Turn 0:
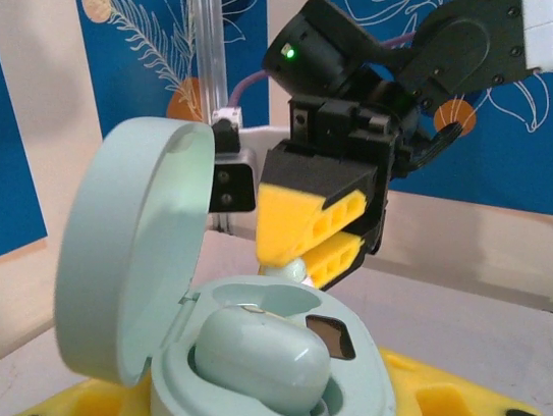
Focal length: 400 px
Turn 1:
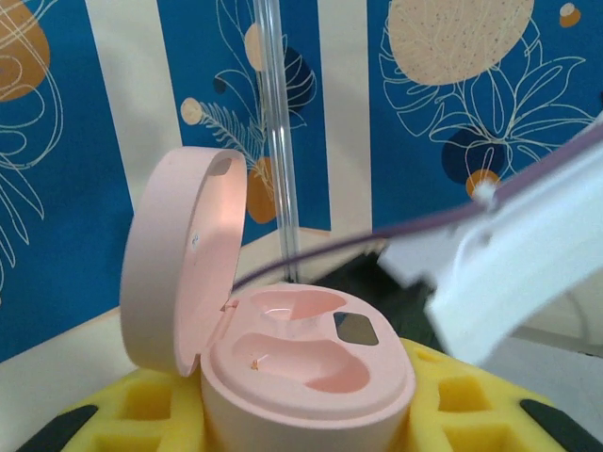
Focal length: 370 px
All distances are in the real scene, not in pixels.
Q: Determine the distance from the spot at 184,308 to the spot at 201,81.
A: 29.1 inches
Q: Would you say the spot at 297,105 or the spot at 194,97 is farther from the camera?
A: the spot at 297,105
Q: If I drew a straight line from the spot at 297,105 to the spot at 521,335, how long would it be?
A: 27.0 inches
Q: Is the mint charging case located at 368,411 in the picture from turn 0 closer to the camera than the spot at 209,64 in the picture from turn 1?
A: yes
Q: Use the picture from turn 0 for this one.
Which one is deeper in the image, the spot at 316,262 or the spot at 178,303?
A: the spot at 316,262
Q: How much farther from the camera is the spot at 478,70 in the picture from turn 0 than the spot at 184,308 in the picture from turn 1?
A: 7.3 inches
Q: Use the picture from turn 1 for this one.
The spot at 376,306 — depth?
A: 6.5 inches
